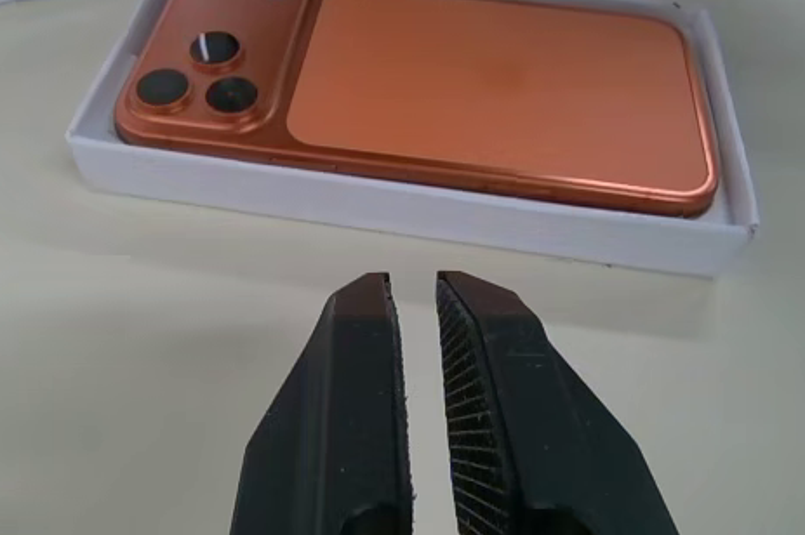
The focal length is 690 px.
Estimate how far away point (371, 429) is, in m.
0.06
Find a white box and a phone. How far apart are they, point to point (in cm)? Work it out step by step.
White box: pixel (665, 244), depth ≈ 17.3 cm
Phone: pixel (298, 49), depth ≈ 19.6 cm
Difference across the image ≈ 10.9 cm
Depth difference = 19.6 − 17.3 = 2.3 cm
Total distance = √(difference across the image² + depth difference²) = √(10.9² + 2.3²) = 11.1 cm
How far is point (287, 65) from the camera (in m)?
0.19
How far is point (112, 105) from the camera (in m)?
0.20
